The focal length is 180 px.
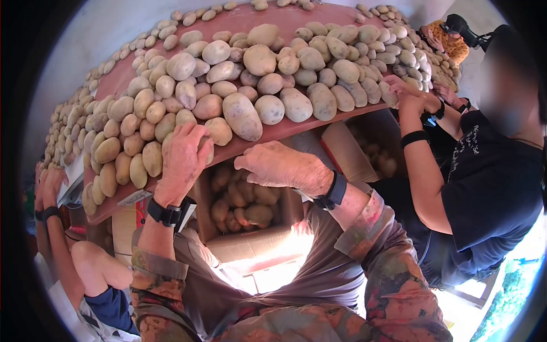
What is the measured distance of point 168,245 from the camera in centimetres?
21.1

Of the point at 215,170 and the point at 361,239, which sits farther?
the point at 215,170

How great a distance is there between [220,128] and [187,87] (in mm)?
122

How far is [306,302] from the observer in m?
0.298

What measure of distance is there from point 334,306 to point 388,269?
0.410 ft

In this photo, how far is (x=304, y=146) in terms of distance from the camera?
2.720 feet

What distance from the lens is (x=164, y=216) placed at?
0.675 ft

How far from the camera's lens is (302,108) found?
339 millimetres

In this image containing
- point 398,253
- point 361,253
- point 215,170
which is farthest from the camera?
point 215,170

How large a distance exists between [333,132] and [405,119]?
335 mm

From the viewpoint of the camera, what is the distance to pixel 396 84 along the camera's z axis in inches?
15.07

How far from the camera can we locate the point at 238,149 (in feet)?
1.189

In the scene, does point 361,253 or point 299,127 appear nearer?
point 361,253

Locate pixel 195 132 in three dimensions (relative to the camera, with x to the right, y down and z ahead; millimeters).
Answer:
(-152, -72, 250)

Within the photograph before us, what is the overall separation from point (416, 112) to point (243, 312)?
58.2cm

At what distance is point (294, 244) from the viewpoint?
681 millimetres

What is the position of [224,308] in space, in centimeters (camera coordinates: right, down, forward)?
(-13.8, 28.1, 27.7)

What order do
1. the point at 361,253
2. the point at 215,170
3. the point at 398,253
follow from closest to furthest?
the point at 398,253
the point at 361,253
the point at 215,170

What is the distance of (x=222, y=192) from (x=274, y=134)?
1.162 ft

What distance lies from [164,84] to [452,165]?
0.687m

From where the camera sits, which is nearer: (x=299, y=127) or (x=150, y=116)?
(x=150, y=116)

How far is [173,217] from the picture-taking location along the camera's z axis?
8.91 inches

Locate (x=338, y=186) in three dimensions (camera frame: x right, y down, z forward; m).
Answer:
(0.071, 0.014, 0.241)
